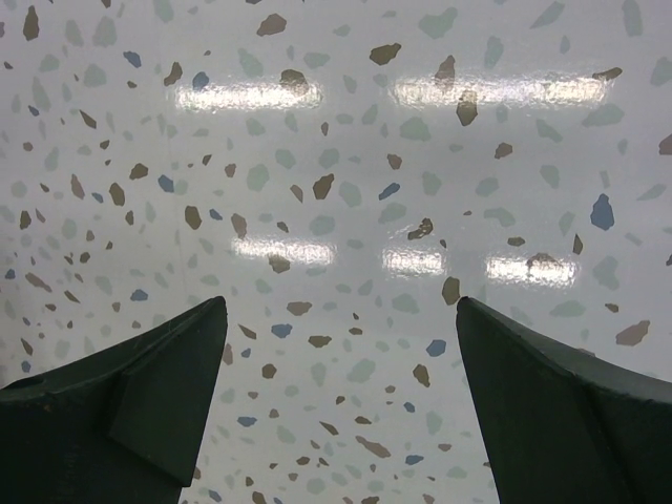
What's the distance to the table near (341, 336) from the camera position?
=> 31.8 cm.
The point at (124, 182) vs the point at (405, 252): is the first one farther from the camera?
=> Yes.
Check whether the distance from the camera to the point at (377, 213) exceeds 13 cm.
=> Yes.
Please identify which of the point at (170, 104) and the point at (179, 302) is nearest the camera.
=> The point at (170, 104).
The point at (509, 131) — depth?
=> 24.7 cm.
